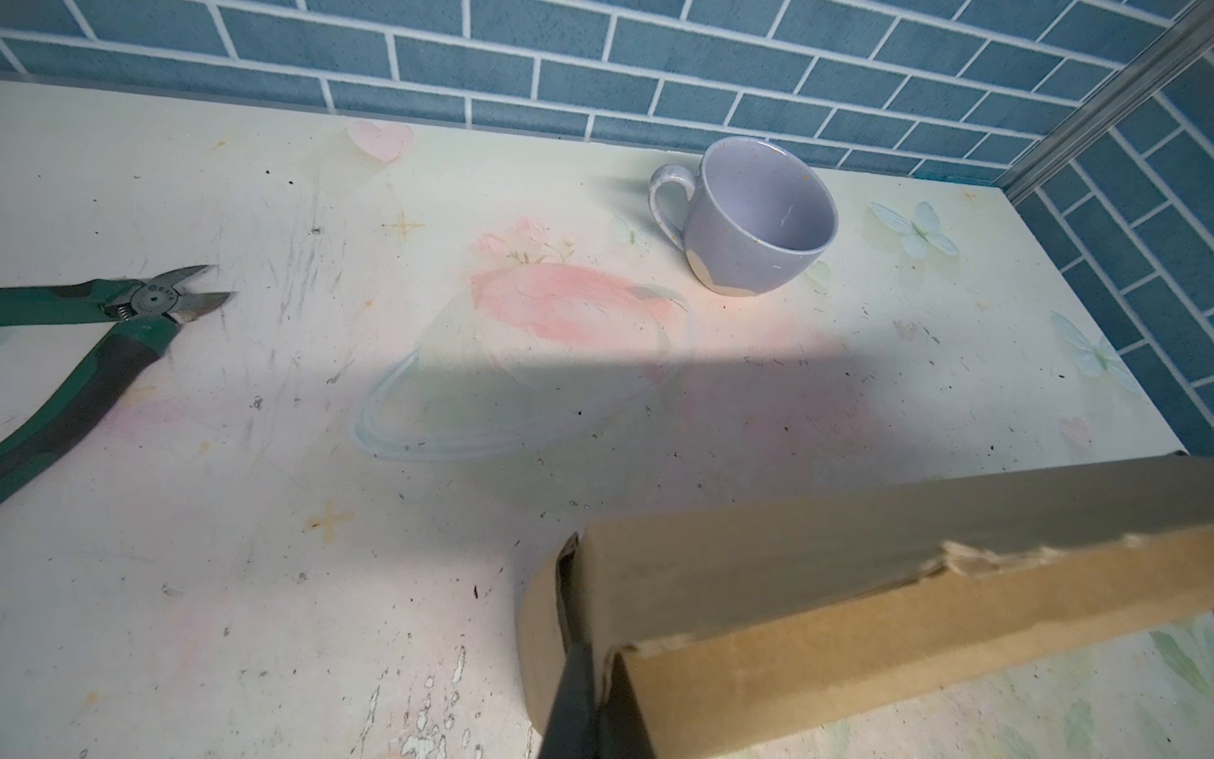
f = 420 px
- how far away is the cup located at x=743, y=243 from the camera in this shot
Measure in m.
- 0.313 m
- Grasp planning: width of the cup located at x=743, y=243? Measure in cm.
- 12.5 cm
